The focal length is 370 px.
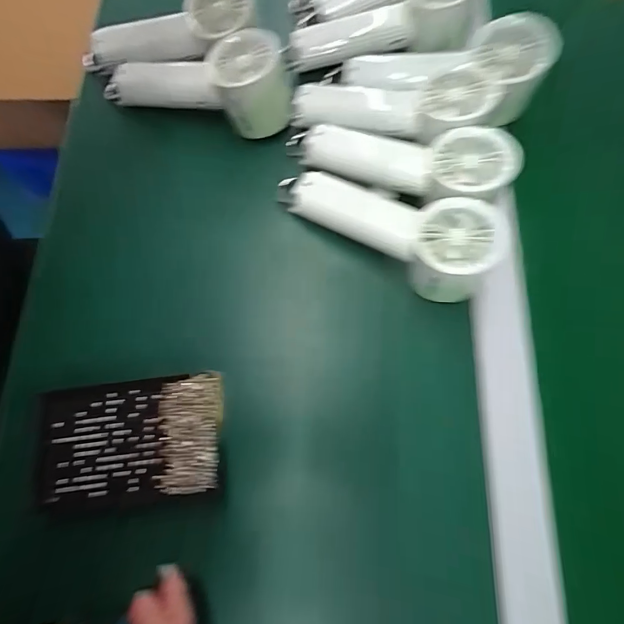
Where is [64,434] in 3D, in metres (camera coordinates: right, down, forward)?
(-0.193, 0.095, 0.285)

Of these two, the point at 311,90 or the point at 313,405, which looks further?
the point at 313,405

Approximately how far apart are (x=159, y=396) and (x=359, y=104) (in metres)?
0.31

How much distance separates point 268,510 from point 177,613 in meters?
0.46

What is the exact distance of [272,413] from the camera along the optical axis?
0.71 metres

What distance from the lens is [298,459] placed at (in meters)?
0.65

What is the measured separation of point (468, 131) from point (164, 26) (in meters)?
0.30

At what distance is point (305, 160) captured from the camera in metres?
0.34

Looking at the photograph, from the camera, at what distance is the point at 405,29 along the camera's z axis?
34.7 cm

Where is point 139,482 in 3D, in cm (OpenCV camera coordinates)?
(-12.9, 12.8, 27.4)

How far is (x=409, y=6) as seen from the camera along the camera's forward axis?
0.34m

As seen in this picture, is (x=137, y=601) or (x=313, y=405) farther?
(x=313, y=405)

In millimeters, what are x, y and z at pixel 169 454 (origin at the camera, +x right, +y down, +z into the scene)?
(-107, 107, 274)

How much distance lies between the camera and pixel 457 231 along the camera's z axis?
0.27 m

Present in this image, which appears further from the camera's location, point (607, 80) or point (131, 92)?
point (607, 80)

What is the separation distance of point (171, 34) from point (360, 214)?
0.26 m

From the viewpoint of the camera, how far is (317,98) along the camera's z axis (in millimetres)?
342

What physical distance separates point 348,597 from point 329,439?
248 millimetres

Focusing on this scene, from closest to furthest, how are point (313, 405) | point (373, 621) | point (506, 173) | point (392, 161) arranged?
point (506, 173) < point (392, 161) < point (373, 621) < point (313, 405)

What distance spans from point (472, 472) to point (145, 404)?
1.751ft

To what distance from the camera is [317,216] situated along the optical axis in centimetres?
32.2

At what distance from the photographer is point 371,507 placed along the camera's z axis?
591 millimetres

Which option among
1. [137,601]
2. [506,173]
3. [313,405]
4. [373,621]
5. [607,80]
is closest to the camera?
[137,601]
